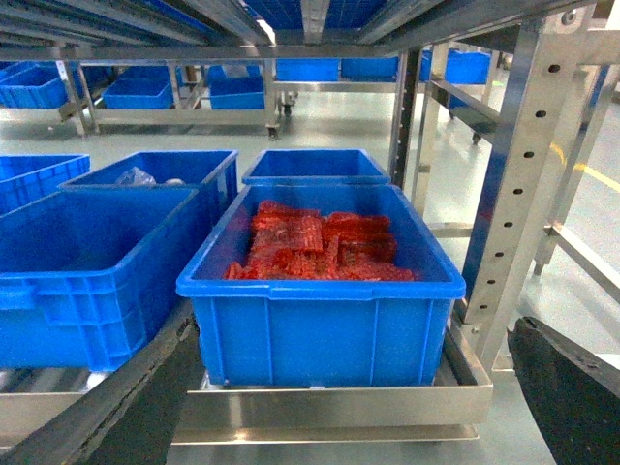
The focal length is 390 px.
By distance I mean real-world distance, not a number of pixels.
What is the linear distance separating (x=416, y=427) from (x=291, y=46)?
99.9 cm

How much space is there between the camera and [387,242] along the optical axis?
2.634 ft

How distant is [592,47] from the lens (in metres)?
0.445

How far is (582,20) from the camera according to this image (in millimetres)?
400

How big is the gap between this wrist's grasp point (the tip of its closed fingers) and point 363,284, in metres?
0.361

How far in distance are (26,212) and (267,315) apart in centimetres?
59.1

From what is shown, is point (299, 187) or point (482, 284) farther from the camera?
point (299, 187)

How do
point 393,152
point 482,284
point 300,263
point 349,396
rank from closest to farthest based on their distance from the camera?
point 349,396, point 482,284, point 300,263, point 393,152

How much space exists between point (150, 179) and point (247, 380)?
797 mm

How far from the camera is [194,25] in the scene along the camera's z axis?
0.915 metres

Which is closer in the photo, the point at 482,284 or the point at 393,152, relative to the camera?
the point at 482,284

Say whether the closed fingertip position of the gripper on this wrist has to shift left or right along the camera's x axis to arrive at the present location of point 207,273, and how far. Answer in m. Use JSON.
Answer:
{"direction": "left", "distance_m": 0.157}

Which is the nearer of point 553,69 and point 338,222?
point 553,69

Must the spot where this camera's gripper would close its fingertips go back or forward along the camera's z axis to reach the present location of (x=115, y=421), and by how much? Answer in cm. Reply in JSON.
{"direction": "back", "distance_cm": 3.6}

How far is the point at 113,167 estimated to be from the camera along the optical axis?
1121 mm

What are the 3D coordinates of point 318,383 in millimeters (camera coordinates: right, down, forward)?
(2, 192, 527)

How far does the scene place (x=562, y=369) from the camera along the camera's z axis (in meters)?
0.083

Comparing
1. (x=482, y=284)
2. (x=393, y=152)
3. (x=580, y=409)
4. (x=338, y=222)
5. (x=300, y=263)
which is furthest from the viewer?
(x=393, y=152)

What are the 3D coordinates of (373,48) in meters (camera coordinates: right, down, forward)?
(0.159, -0.539, 1.079)

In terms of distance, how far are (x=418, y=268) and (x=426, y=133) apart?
22.97 inches

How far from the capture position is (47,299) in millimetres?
497

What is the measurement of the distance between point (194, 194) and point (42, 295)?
15.15 inches

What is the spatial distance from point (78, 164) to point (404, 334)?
47.84 inches

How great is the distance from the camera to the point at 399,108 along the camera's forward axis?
1.062m

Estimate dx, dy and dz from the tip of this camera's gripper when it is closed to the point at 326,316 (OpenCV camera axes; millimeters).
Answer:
(4, 68, 372)

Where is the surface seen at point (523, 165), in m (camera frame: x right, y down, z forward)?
(0.258, -0.096, 0.481)

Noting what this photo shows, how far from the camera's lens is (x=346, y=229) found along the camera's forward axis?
2.635 feet
